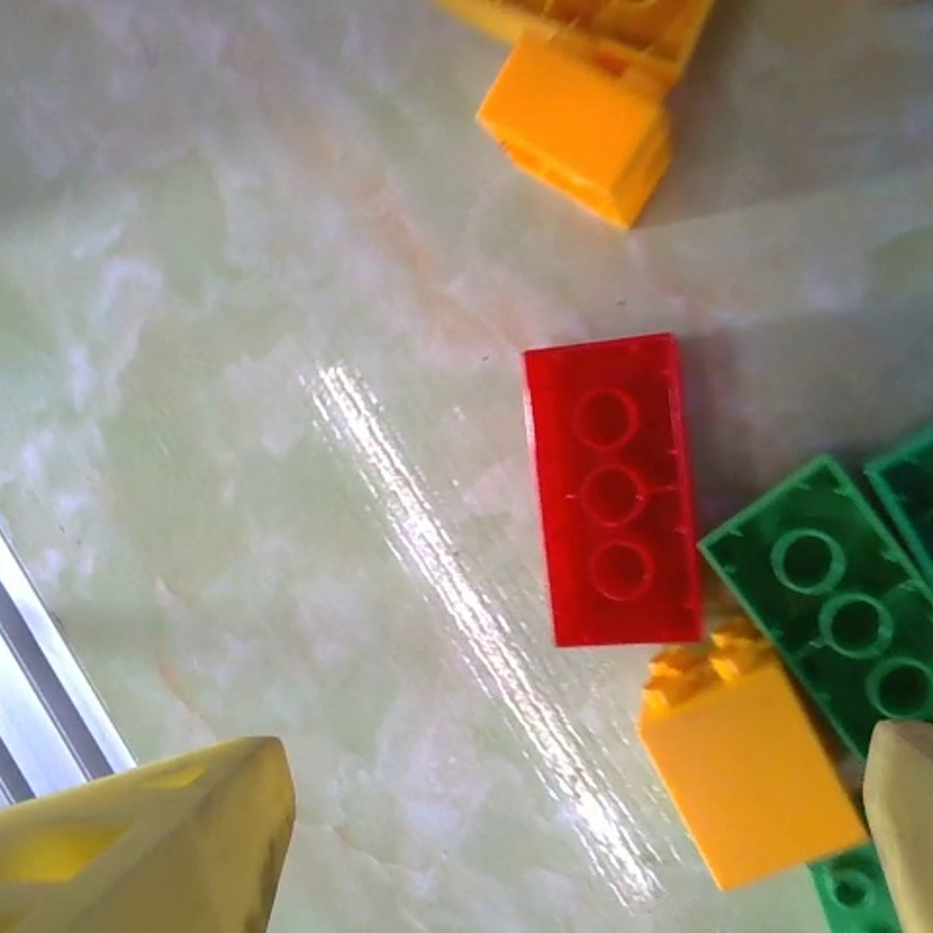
[request] If this photo were flipped top to bottom, would the orange brick seen at x=753, y=780 appear to the right or left of the red brick seen at x=609, y=488?
A) left B) right
[reply] B
[request] Hit the red brick seen at x=609, y=488 sideways toward the farthest side edge of the frame. Which way is that, left or right?
A) left B) right
[reply] A
[request] If the photo were a map with north at the top, would the orange brick seen at x=753, y=780 be south of the red brick seen at x=609, y=488?
A) yes B) no
[reply] A
[request] With the gripper at the image centre, which of its sides is less likely to bump the orange brick seen at x=753, y=780, right or left?
A) right B) left
[reply] B
